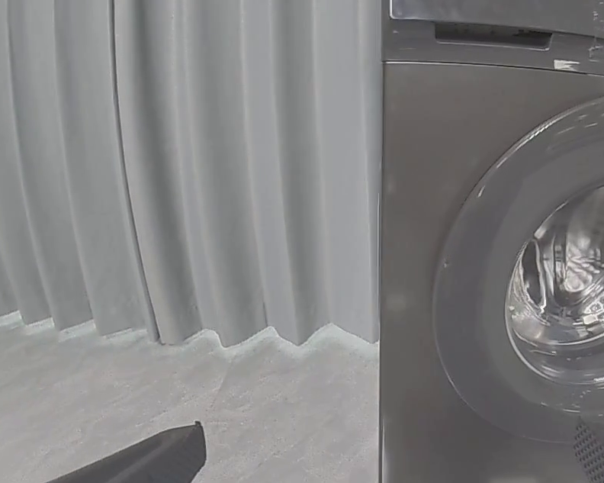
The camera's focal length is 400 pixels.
the surface at (120, 90) range from camera	89.8 centimetres
the surface at (571, 17) or the surface at (303, 371) farther away	the surface at (303, 371)
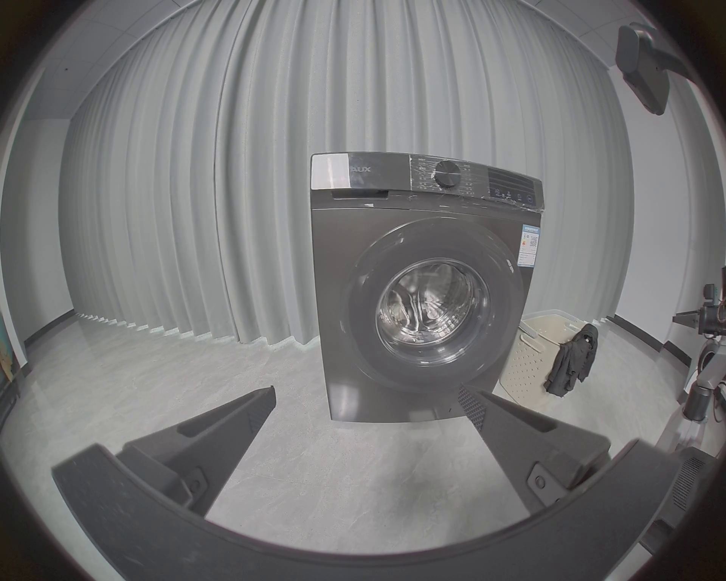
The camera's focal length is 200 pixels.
the surface at (362, 458) range from camera	51.6 centimetres
the surface at (536, 327) or the surface at (445, 258) farther away	the surface at (536, 327)
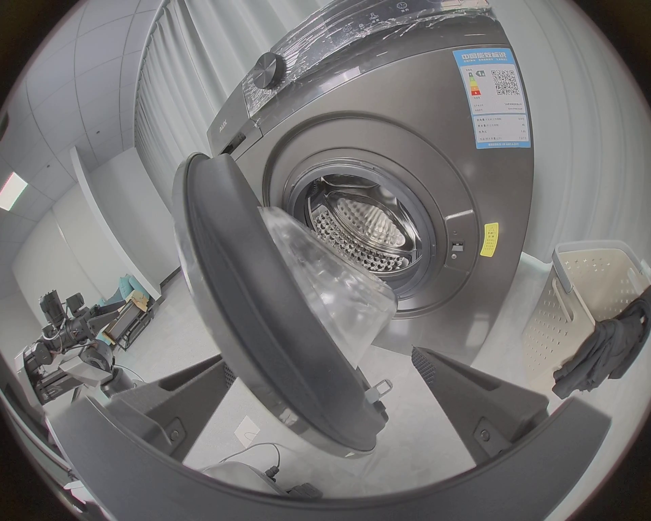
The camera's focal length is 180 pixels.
the surface at (182, 146) range from camera	122.5 centimetres
the surface at (388, 224) or the surface at (300, 144) farther away	the surface at (388, 224)
